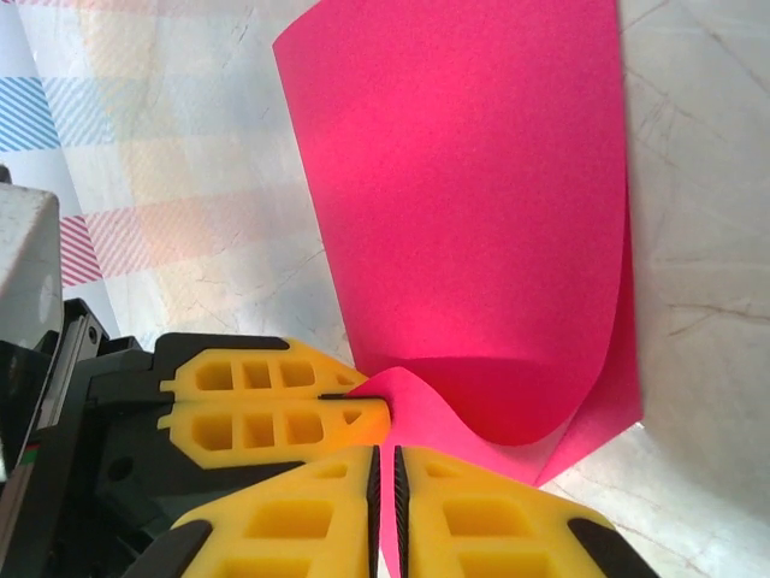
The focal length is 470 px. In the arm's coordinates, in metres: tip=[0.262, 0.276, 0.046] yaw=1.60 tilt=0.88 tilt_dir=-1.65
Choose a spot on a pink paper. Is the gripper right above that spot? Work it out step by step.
Pink paper: pixel (458, 123)
Where the gripper would land: (496, 402)
Gap right in the image: about -0.016 m
Gap up in the image: about 0.063 m
Image right, in the arm's axes = (cos(yaw), sin(yaw)) = (cos(1.60), sin(1.60)) = (-0.029, 1.000)
Image up, in the arm's axes = (-sin(yaw), cos(yaw)) = (-1.000, -0.029)
Move = gap right * image right + gap up * image up = -0.016 * (-0.029, 1.000) + 0.063 * (-1.000, -0.029) = (-0.063, -0.018) m
Goal = tip + move = (0.262, 0.276) + (-0.063, -0.018) = (0.199, 0.258) m
Distance to move = sqrt((-0.063)^2 + (-0.018)^2) = 0.066 m
Lined up (within 0.02 m)? 0.066 >= 0.02, so no
